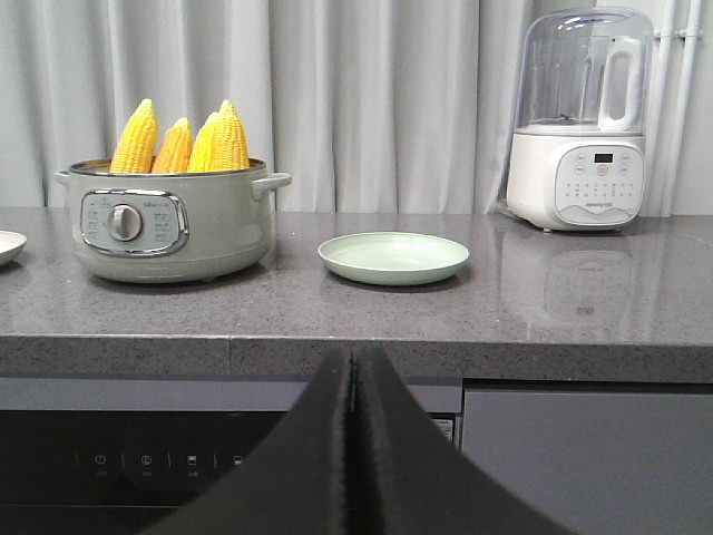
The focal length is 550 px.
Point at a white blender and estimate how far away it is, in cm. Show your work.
Position in the image: (575, 178)
Edge pixels: (517, 115), (642, 122)
Apparent span = √((642 - 517)² + (122 - 115)²) = 125 px
Real span ≈ 22.2 cm
Distance = focal length · real span / apparent span = 550 · 22.2 / 125 = 97.7 cm
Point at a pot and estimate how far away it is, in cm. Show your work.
Position in the image: (172, 227)
Edge pixels: (174, 174), (174, 281)
Apparent span = 281 - 174 = 107 px
Real span ≈ 12.1 cm
Distance = focal length · real span / apparent span = 550 · 12.1 / 107 = 62.2 cm
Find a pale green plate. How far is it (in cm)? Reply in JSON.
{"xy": [390, 259], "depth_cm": 75.6}
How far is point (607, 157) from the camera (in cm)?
89.1
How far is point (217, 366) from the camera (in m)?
0.525
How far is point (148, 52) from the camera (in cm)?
107.2
